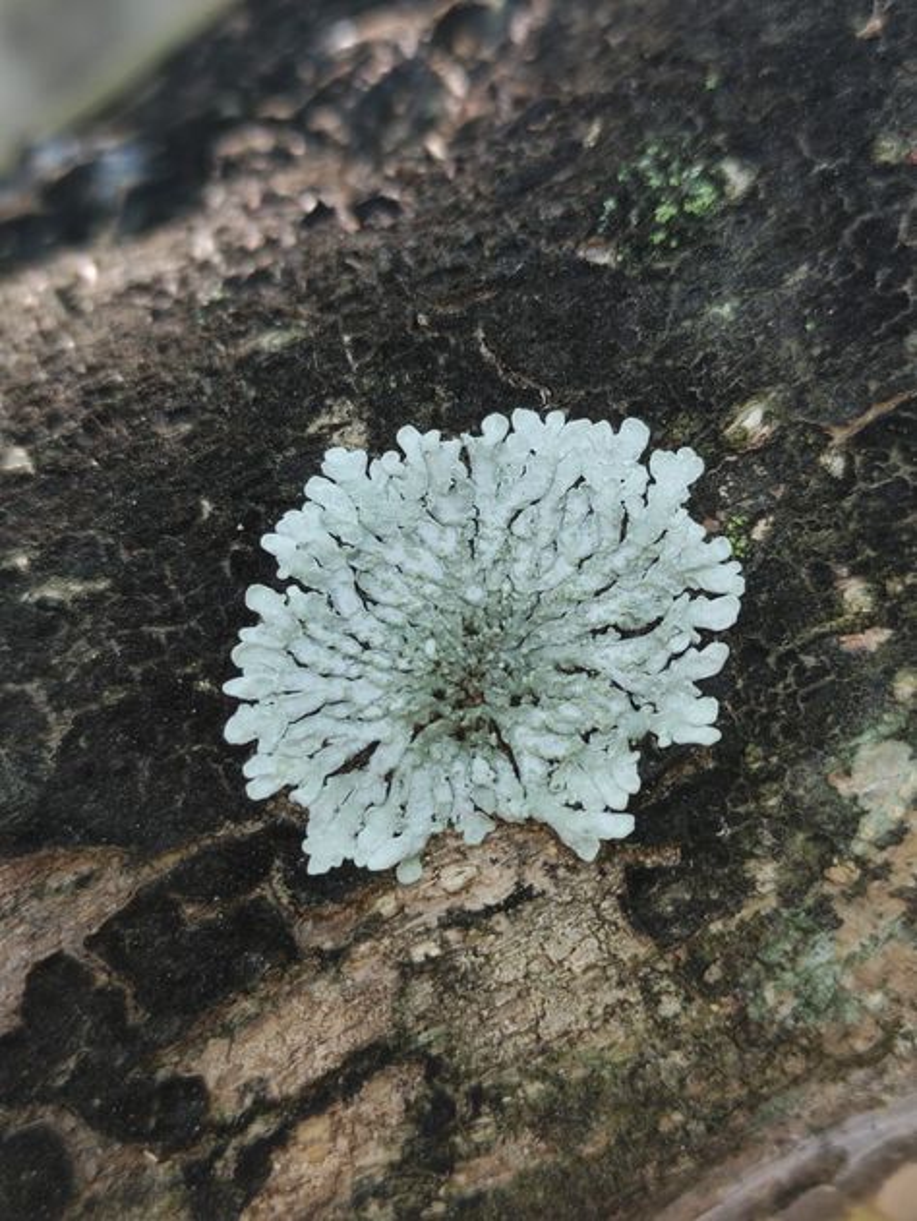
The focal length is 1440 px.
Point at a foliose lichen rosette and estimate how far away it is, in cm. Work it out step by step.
Pixel: (480, 639)
Opposite edges: (244, 771), (697, 523)
Span in the image = sqrt((697 - 244)^2 + (771 - 523)^2) = 516 px
Real span ≈ 4.0 cm
Depth = focal length * real span / span in the image = 1440 * 4.0 / 516 = 11.2 cm
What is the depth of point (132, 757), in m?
0.114
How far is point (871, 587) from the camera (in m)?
0.114
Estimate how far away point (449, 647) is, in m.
0.111
